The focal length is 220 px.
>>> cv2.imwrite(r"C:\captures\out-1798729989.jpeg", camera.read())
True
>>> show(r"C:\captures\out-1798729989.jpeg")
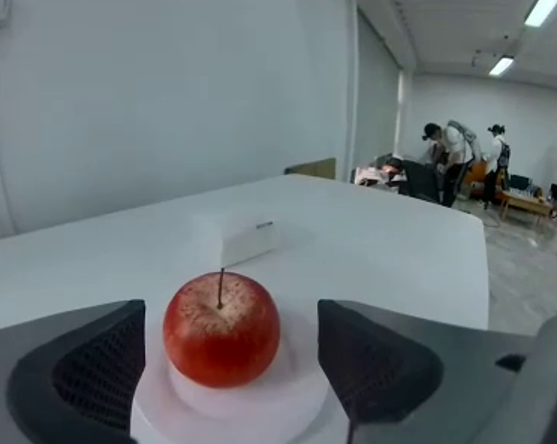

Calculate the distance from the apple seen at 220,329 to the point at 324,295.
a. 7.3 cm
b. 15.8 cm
b
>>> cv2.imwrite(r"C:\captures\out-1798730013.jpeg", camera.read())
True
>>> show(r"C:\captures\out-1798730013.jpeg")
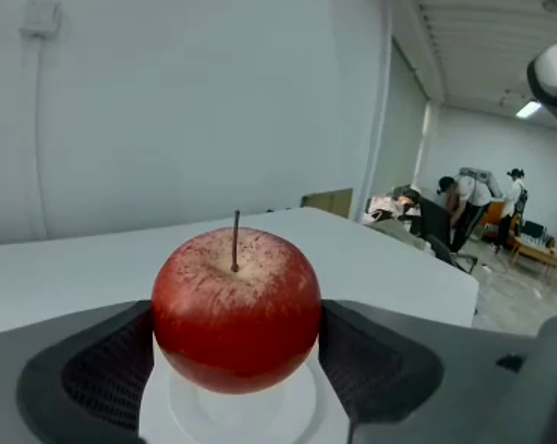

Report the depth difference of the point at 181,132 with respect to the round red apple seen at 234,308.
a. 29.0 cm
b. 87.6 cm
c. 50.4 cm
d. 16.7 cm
c
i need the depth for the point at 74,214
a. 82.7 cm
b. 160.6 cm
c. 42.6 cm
c
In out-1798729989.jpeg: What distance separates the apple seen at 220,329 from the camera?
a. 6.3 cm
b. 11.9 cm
b
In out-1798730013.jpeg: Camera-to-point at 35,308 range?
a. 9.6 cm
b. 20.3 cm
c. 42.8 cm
b
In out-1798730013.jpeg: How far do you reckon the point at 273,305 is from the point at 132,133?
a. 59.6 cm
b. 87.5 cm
a
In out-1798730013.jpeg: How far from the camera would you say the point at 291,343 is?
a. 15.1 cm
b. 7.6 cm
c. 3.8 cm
b
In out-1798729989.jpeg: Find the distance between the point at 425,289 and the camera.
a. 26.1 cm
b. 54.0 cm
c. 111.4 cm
a
